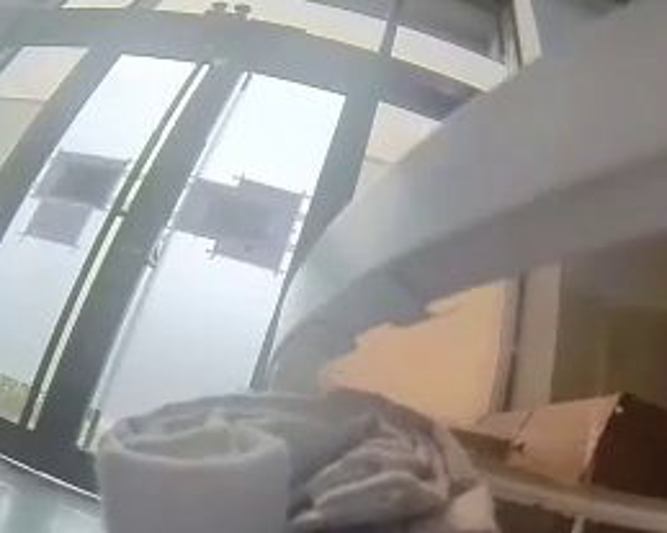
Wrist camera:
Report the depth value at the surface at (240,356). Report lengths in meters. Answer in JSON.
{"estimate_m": 1.52}
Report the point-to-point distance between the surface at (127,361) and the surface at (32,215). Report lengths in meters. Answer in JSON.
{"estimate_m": 0.98}
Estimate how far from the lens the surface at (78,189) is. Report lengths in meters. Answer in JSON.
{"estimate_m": 1.74}
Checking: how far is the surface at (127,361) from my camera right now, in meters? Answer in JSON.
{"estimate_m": 1.40}
